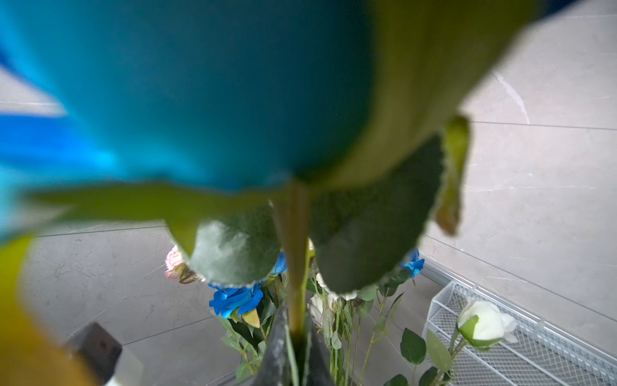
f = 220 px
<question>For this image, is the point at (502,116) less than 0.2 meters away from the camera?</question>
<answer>No.</answer>
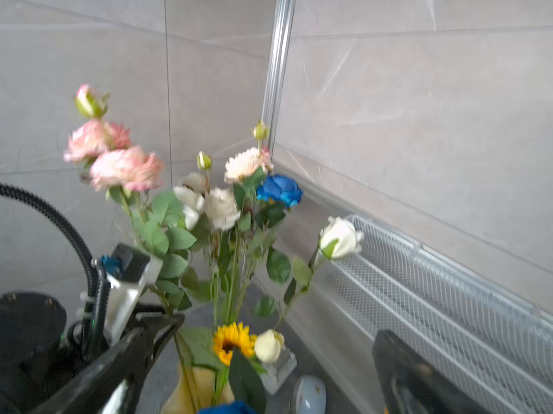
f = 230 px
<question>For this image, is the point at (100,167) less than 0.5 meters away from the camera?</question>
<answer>Yes.</answer>
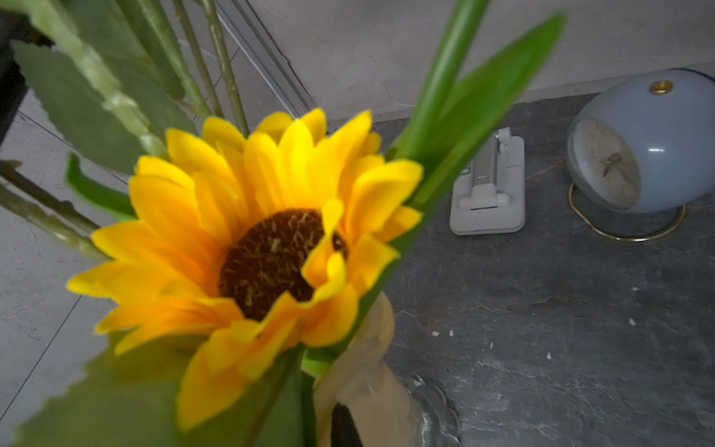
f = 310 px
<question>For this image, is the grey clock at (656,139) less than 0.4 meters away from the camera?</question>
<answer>Yes.</answer>
